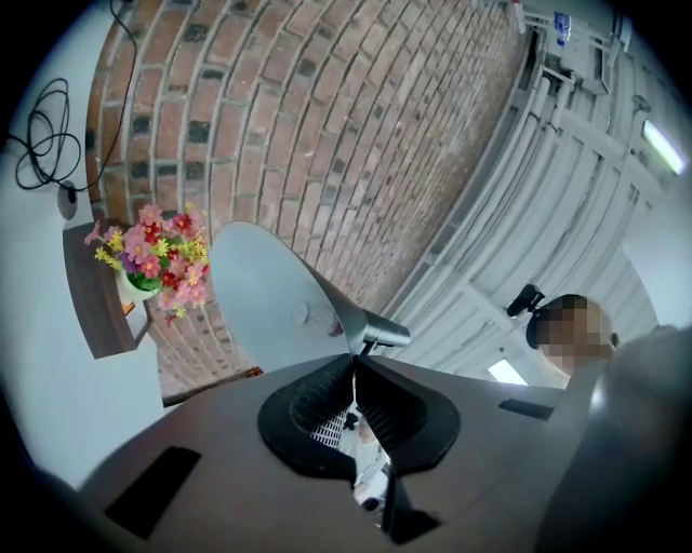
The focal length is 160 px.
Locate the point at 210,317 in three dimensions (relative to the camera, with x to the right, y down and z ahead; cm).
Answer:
(-48.0, 13.8, 45.0)

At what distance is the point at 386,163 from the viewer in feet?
1.652

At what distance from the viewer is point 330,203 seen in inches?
19.20

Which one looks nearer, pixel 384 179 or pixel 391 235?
pixel 384 179

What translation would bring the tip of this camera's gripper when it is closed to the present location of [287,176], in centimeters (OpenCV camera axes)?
(-16.5, -30.0, 24.0)

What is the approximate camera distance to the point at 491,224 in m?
1.005

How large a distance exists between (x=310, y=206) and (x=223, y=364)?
85.9 centimetres

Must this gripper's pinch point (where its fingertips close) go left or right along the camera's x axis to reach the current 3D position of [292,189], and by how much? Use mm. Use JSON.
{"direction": "left", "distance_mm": 160}

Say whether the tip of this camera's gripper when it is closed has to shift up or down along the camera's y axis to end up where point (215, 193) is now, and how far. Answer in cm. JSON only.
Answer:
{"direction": "up", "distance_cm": 23.2}

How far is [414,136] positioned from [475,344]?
2.031 m

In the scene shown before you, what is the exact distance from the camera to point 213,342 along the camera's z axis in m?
0.525

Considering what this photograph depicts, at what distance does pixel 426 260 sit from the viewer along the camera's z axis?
1532 millimetres

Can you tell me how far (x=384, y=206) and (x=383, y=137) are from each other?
0.282 m

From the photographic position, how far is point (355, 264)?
818 mm

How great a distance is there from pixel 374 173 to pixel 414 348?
2.284 m

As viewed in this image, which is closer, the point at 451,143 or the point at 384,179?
the point at 384,179

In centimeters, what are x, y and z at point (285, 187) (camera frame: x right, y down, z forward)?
(-16.4, -22.6, 36.7)

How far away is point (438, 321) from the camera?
1.823 metres

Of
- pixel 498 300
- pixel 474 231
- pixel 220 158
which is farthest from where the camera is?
pixel 498 300

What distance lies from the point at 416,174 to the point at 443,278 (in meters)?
1.002

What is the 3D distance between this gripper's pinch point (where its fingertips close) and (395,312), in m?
1.803

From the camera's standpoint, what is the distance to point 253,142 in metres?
0.250

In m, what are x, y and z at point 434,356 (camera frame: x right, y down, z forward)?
(1.108, 1.075, 1.927)

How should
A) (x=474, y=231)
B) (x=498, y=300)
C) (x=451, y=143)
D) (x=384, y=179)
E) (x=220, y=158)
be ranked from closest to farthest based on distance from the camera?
(x=220, y=158), (x=384, y=179), (x=451, y=143), (x=474, y=231), (x=498, y=300)

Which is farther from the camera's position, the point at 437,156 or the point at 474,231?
the point at 474,231

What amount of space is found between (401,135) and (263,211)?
515mm

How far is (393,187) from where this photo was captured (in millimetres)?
606
